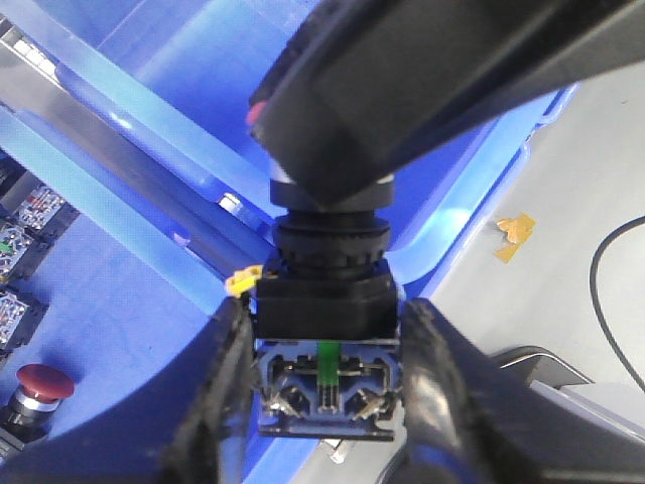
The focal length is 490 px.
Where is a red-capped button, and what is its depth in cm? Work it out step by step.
Position in the image: (45, 383)
Endpoints: (17, 371), (70, 395)
Span in the image = sqrt((70 - 17)**2 + (395 - 371)**2) = 58 px
True span ~ 3.7 cm
Depth = focal length * true span / span in the image = 490 * 3.7 / 58 = 31.3 cm
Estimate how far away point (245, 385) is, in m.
0.103
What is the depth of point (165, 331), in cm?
36.6
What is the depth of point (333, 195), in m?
0.094
